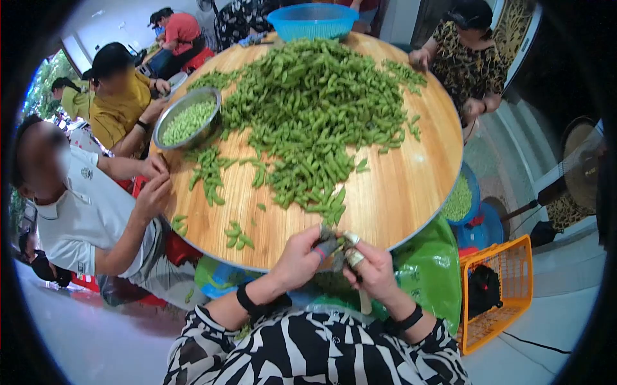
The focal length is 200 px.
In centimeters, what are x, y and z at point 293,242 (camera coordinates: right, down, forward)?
(-2.6, 6.3, 29.4)

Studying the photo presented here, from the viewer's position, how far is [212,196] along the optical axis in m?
0.431

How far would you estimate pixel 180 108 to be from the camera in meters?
0.504

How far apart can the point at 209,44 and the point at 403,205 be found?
2.363 m

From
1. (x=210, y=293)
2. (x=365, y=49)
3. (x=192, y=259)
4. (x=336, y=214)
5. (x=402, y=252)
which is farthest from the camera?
(x=192, y=259)

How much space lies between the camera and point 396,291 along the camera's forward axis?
27.3cm

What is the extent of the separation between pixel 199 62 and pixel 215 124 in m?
1.655

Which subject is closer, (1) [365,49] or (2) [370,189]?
(2) [370,189]

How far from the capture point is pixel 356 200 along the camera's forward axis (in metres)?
0.421

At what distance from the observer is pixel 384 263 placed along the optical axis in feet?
0.930

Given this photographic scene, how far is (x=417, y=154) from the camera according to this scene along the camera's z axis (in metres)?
0.451

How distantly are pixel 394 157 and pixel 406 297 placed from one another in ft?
1.076

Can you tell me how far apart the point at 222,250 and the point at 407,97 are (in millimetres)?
699

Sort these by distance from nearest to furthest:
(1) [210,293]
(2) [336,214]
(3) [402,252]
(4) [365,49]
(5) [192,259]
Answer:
(2) [336,214], (1) [210,293], (3) [402,252], (4) [365,49], (5) [192,259]

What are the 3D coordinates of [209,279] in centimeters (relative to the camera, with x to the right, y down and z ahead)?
(-28.9, 22.4, 47.9)

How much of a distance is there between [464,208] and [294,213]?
2.861ft

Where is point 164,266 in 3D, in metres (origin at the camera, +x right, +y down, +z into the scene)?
(-0.574, 0.259, 0.586)

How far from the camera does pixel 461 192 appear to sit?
78.8 centimetres

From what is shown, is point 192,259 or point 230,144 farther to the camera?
point 192,259

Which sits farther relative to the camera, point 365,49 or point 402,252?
point 365,49

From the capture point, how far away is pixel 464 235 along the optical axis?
0.958m

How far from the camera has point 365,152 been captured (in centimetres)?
46.3

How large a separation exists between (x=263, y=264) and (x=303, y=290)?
124mm
